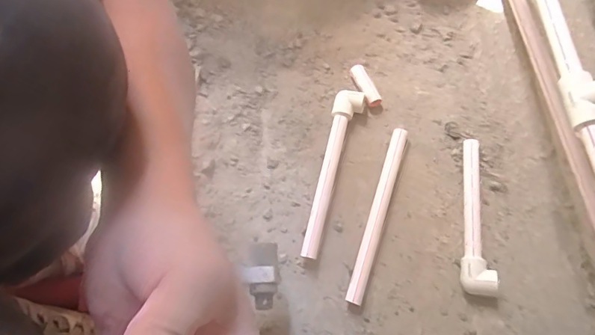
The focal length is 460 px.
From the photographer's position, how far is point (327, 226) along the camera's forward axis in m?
0.610

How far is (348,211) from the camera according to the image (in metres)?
0.614

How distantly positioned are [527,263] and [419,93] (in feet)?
0.890

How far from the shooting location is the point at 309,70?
69.9 centimetres

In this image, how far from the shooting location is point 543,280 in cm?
55.2

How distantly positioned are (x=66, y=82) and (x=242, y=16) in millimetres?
600

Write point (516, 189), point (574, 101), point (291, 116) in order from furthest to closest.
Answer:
point (291, 116) > point (516, 189) > point (574, 101)

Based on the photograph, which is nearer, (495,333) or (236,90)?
(495,333)

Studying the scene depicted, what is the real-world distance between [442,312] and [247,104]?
0.394 meters

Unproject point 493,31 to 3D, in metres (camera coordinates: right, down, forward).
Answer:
(0.286, -0.198, 0.665)

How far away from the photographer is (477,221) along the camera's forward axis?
1.882 ft

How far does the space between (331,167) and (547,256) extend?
0.956ft

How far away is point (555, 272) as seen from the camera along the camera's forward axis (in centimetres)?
55.0

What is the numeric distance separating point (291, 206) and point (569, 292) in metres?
0.352

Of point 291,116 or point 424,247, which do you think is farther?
point 291,116

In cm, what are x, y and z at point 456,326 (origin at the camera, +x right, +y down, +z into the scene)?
(19.2, 19.2, 55.1)

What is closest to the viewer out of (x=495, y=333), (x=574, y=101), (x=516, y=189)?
(x=574, y=101)

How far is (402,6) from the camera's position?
725mm

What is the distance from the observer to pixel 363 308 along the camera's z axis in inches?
22.34

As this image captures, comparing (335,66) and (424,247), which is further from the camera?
(335,66)

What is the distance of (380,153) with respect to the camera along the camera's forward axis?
641mm

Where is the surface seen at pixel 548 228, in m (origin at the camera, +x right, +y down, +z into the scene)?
(0.312, 0.076, 0.568)

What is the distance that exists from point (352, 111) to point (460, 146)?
0.157 meters
